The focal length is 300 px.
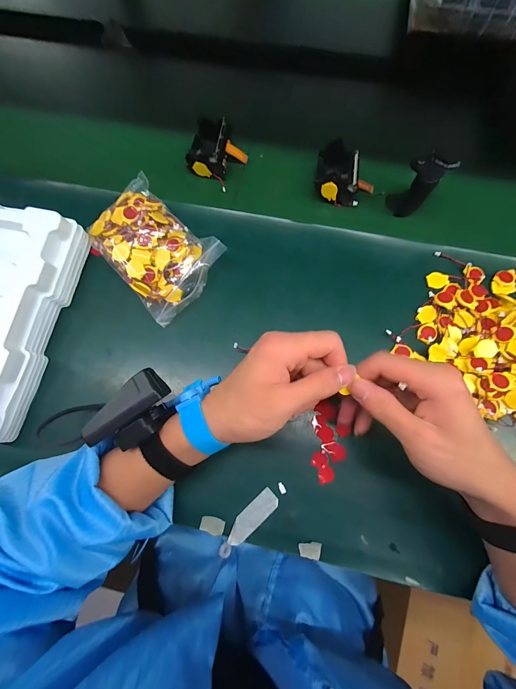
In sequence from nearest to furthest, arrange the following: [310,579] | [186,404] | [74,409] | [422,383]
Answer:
[422,383] → [186,404] → [74,409] → [310,579]

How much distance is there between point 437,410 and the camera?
20.9cm

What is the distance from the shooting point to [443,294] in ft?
1.113

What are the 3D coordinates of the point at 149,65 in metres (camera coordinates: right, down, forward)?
(-0.455, -1.172, 1.262)

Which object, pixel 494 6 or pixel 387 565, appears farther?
pixel 494 6

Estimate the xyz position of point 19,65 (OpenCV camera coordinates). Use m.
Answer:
(-0.795, -0.928, 0.999)

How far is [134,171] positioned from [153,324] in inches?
65.24

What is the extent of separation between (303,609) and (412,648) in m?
0.545

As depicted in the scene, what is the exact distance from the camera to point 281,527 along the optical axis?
0.968 feet

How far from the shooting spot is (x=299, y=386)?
21.6 centimetres

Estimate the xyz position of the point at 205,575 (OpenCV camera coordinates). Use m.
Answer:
(-0.071, 0.312, 0.406)

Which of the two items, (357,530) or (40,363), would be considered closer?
(357,530)

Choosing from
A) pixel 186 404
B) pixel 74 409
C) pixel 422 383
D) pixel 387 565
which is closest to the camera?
pixel 422 383

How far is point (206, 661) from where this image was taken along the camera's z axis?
9.56 inches

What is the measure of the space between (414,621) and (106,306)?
90.5 cm

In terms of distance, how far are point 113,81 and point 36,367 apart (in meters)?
1.510

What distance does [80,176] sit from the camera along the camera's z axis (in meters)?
1.486

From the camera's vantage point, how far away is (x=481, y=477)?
0.682 feet

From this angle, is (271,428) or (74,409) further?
(74,409)

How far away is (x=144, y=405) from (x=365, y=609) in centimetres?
43.5

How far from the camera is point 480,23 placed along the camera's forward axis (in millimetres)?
421

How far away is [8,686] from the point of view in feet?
0.617

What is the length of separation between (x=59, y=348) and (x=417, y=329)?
41.1cm
